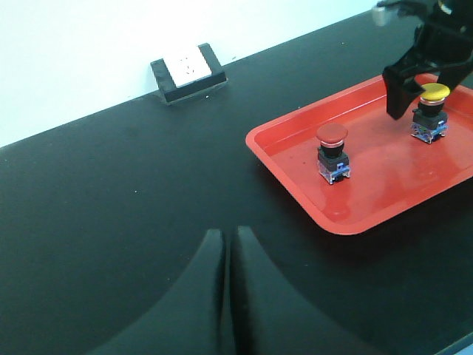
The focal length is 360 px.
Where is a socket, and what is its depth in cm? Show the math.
Position in the image: (185, 74)
Opposite edges: (157, 83), (218, 62)
Span in pixels = √((218 − 157)² + (83 − 62)²) = 65 px
Physical span ≈ 14.5 cm
Distance from the camera = focal length × physical span / span in pixels = 360 × 14.5 / 65 = 80.3 cm
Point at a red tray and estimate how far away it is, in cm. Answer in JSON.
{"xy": [400, 170], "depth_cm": 48.4}
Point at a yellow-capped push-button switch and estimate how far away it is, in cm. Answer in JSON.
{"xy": [436, 92], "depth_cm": 47.8}
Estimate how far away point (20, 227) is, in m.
0.574
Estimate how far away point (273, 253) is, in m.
0.428
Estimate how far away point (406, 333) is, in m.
0.330
